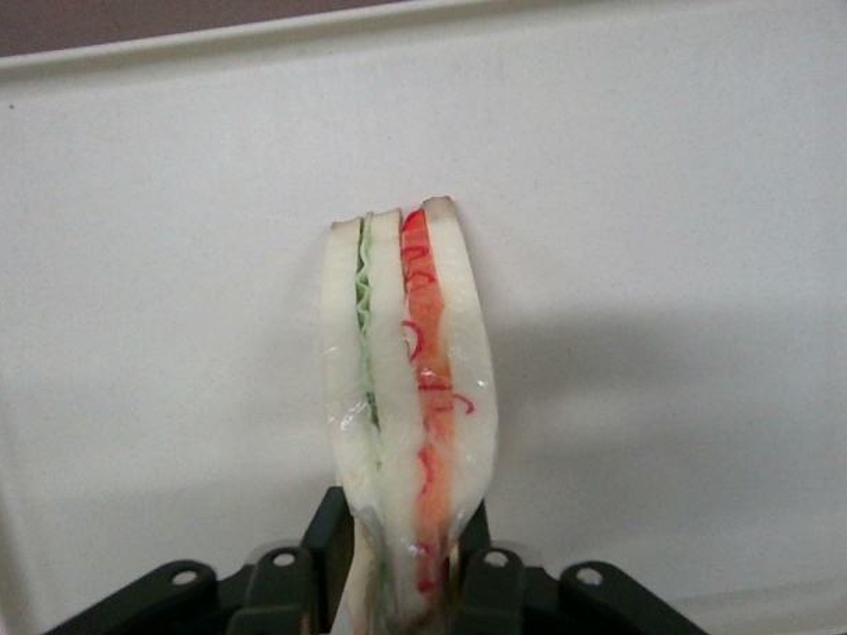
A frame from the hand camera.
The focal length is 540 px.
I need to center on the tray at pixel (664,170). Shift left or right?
Right.

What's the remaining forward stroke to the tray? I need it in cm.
5.7 cm.

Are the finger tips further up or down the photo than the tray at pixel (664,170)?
Down.

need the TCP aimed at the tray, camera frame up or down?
Up.

